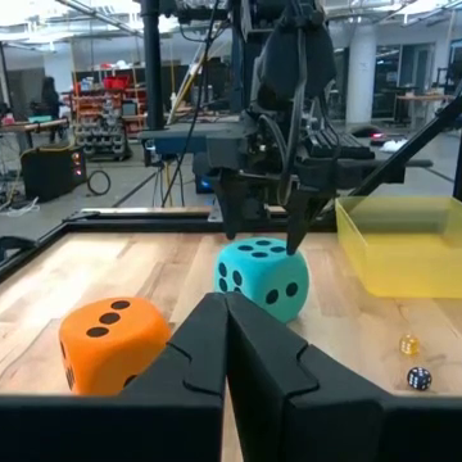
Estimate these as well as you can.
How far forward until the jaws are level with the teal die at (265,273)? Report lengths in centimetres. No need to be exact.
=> Close to 30 centimetres.
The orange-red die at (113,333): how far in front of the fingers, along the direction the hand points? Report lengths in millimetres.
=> The orange-red die at (113,333) is 177 millimetres ahead.
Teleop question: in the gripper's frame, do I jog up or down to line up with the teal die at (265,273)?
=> For pointing at the teal die at (265,273), the required vertical shift in gripper coordinates is down.
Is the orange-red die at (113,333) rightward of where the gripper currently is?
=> nope
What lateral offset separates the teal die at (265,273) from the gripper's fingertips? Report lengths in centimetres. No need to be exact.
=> Something like 7 centimetres right.
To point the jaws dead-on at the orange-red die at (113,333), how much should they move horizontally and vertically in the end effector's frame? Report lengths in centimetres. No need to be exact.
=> It's 7 centimetres left and 12 centimetres down in the gripper's frame.
